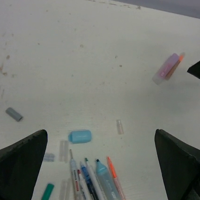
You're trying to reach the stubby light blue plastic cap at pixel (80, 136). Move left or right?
Should be left.
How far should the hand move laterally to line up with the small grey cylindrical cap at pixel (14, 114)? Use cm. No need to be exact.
Around 18 cm to the left.
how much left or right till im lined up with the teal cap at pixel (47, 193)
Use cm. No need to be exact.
11 cm to the left to line up with the teal cap at pixel (47, 193).
